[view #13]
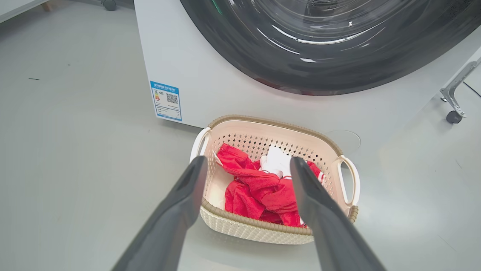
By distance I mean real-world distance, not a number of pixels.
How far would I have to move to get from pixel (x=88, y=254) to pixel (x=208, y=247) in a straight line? Approximately 188 mm
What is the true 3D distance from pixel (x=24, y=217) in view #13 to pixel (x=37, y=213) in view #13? Approximately 16 mm
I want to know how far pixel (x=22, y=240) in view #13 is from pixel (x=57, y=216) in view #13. Approximately 50 mm
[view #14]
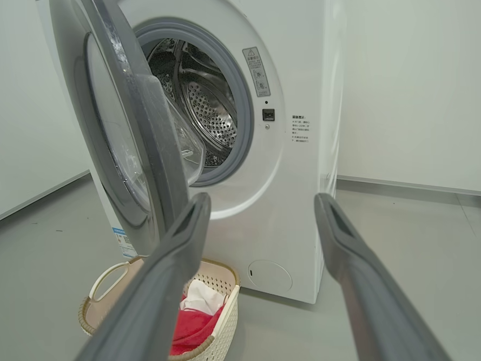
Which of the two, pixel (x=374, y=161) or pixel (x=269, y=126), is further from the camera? Pixel (x=374, y=161)
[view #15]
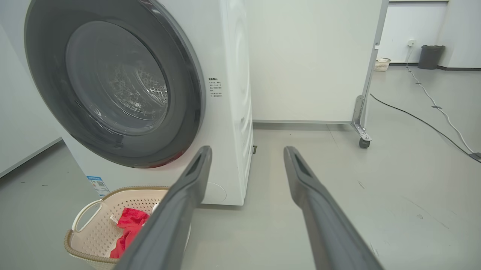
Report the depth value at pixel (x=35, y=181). Approximately 939 mm
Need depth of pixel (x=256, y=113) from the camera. Approximately 1121 mm
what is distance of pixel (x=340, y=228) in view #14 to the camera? Approximately 98 mm
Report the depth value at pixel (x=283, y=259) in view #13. Approximately 405 mm
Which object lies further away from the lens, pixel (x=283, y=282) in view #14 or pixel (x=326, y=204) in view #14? Pixel (x=283, y=282) in view #14
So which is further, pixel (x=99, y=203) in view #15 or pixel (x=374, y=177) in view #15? Pixel (x=374, y=177) in view #15
